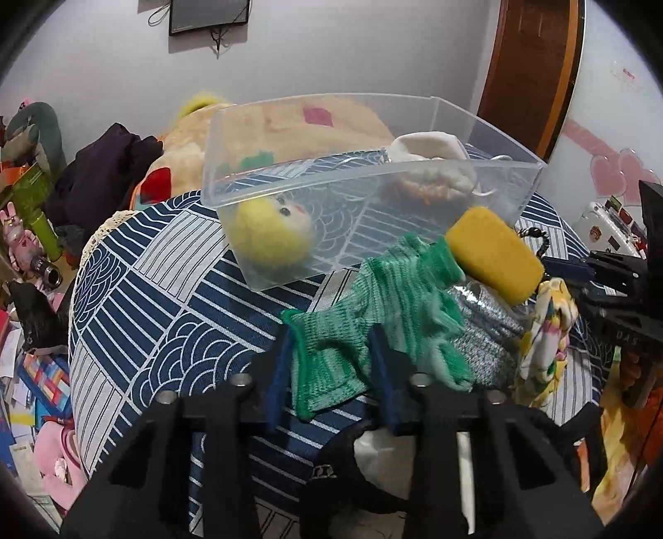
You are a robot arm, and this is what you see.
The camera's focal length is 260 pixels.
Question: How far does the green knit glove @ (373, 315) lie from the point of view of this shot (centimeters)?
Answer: 11.9

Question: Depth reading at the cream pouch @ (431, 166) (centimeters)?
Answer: 11.5

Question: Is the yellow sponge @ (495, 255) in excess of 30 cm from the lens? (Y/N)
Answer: N

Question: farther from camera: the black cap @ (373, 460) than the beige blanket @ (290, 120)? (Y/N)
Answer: N

